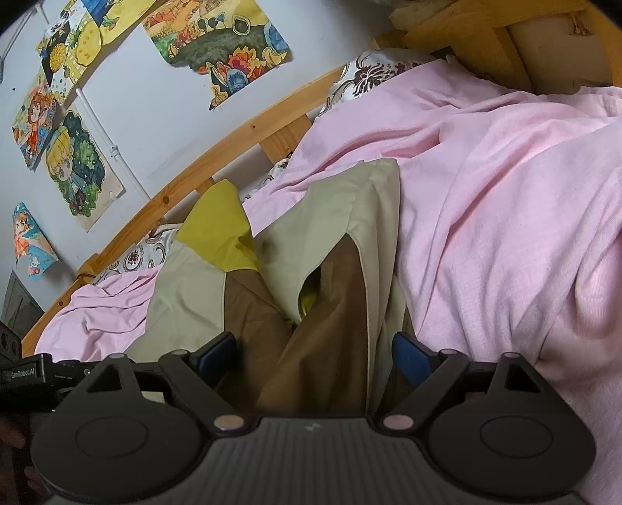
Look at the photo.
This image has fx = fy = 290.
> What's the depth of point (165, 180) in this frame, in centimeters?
69.2 centimeters
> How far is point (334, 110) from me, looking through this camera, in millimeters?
387 millimeters
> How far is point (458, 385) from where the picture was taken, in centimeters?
7.2 centimeters
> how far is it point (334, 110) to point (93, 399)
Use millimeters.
441 millimeters
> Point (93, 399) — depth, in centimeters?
5.1 centimeters
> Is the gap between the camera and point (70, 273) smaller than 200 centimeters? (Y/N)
Y
